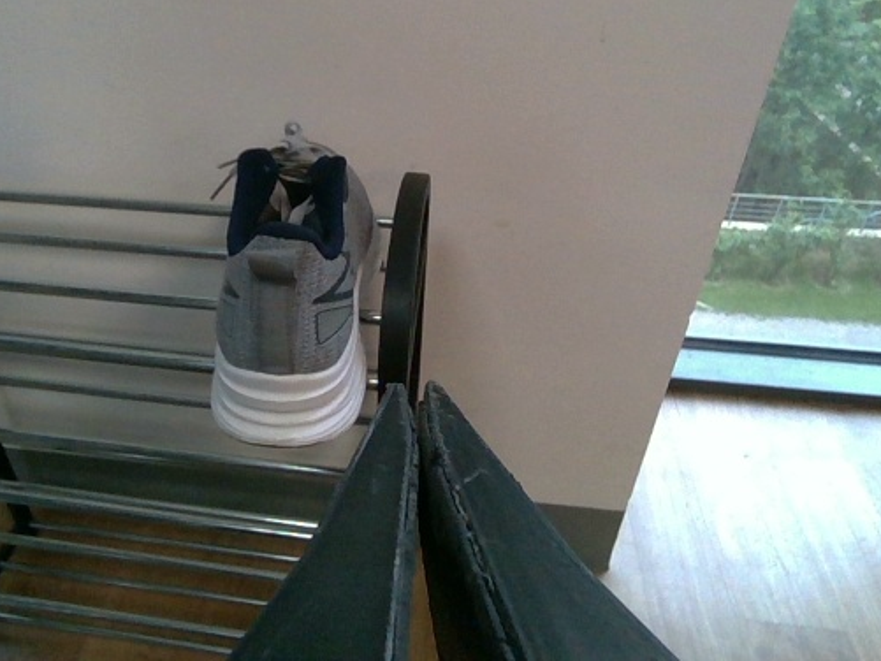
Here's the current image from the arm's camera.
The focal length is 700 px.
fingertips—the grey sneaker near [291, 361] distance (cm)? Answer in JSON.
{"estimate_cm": 23.8}
